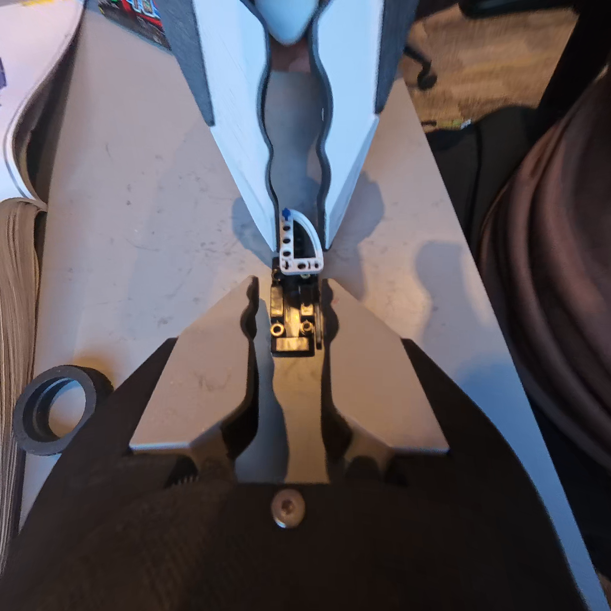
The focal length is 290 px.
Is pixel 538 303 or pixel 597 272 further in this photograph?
pixel 538 303

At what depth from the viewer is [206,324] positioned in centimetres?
9.8

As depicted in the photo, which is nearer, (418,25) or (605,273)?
(605,273)

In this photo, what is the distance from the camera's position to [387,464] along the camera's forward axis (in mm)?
64

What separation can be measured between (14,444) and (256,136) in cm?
19.0

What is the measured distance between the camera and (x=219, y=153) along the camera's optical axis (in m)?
0.20

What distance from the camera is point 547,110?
0.29 meters

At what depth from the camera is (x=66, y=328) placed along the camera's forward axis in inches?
6.38

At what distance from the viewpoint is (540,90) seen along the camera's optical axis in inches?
46.13

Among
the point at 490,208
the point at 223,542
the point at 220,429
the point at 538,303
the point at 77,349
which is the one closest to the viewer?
the point at 223,542

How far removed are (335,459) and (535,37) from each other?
1.91 metres

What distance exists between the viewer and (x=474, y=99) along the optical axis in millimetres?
1164

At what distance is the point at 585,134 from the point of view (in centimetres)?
20.3

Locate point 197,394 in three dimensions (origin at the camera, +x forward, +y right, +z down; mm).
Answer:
(73, -29, 23)

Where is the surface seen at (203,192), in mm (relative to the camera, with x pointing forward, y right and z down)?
(194, -71, -78)

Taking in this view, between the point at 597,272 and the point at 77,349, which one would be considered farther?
the point at 597,272

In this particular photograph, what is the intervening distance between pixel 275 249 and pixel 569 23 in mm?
1994

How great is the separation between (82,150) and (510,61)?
1.68 meters

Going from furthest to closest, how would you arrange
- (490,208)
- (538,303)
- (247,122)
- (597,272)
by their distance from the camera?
(490,208), (538,303), (597,272), (247,122)

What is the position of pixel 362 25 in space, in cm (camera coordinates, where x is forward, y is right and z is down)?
(10.9, 2.1, -10.4)

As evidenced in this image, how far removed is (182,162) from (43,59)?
0.17 m

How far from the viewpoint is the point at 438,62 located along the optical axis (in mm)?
1230

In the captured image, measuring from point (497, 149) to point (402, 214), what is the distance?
0.632ft
